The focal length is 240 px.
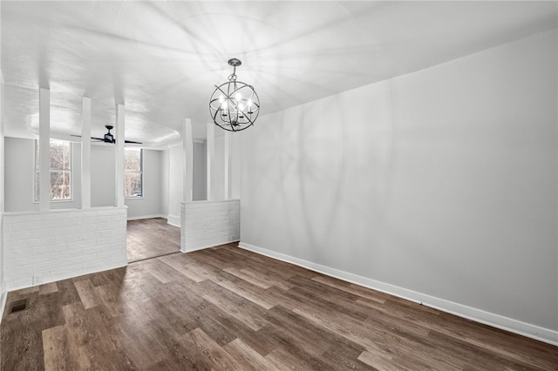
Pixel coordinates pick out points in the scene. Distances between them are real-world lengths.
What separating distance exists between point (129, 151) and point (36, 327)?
7221 millimetres

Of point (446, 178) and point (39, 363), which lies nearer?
point (39, 363)

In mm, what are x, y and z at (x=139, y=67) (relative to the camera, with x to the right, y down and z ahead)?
(-1514, -1279, 2646)

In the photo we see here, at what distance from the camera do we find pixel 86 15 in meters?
1.81

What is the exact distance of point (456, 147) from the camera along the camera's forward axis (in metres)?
2.49

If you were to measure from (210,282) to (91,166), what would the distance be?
6.75 meters

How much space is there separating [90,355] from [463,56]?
13.7 feet

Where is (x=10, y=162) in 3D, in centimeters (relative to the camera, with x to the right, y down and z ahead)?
(-699, -60, 638)

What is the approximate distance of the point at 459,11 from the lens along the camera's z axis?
1801mm

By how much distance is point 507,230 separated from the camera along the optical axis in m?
2.23

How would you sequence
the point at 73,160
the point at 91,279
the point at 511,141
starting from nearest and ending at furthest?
1. the point at 511,141
2. the point at 91,279
3. the point at 73,160

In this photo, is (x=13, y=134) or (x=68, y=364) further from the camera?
(x=13, y=134)

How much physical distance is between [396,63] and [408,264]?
220 centimetres

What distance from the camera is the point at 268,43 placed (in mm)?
2180

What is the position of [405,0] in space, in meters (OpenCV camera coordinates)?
(0.87, -1.28, 1.69)

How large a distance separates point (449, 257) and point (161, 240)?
5250mm

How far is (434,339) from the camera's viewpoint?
6.84 ft

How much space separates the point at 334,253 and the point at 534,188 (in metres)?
2.17

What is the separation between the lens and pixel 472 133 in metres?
2.40

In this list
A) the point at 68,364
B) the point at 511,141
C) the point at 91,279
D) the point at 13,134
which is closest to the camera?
the point at 68,364

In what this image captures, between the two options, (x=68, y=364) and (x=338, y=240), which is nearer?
(x=68, y=364)

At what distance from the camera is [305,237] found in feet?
12.5

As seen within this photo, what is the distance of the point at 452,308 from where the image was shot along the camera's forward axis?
248 centimetres
